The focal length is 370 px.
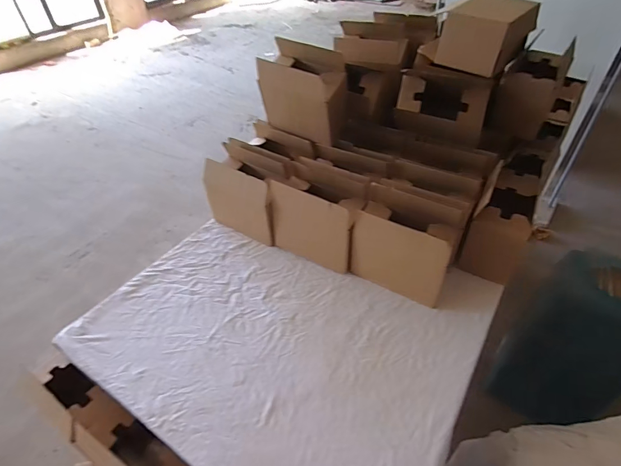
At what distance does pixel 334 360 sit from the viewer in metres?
0.82

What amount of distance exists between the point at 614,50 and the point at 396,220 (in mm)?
1634

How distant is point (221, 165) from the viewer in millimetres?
1032

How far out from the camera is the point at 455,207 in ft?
2.82

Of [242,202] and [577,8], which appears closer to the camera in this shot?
[242,202]

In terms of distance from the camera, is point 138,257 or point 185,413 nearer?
point 185,413

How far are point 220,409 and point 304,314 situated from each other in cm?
28.0

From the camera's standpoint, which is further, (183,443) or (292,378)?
(292,378)

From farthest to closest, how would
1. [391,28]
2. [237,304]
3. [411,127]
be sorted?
[391,28] > [411,127] > [237,304]

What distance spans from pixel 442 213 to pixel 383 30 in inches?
28.19

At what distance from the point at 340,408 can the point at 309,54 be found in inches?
35.14

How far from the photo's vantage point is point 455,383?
76.7cm

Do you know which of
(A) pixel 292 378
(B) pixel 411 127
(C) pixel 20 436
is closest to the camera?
(A) pixel 292 378

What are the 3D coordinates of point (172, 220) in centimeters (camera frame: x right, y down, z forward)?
(-89.8, -7.9, 243.0)

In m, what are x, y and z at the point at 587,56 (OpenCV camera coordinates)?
(1.326, -0.847, 1.789)

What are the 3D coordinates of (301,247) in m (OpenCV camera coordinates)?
(-0.027, 0.041, 1.070)

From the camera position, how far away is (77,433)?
0.75m

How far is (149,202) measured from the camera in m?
2.41

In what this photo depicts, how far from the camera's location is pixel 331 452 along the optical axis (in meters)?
0.68

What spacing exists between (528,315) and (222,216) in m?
1.15

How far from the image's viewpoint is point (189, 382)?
2.585 ft

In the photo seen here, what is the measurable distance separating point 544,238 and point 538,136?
3.805 feet

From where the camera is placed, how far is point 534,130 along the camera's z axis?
1141 mm
